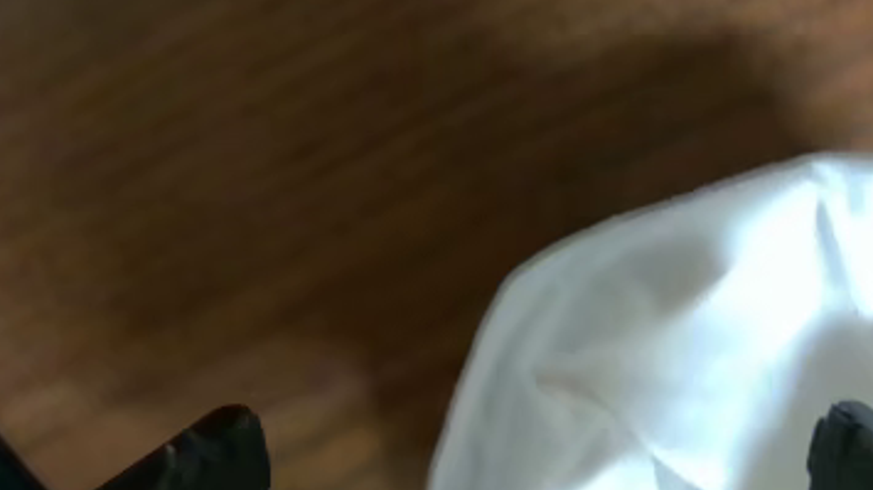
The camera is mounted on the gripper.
1. Camera distance of the white cloth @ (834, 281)? In cm, please. Just the number.
11.1
2. In the gripper's own coordinates, how far up or down is the white cloth from its approach axis? In cm, please.
0.9 up
3. The white cloth sideways from the fingers: how far? In cm, please.
4.2 right
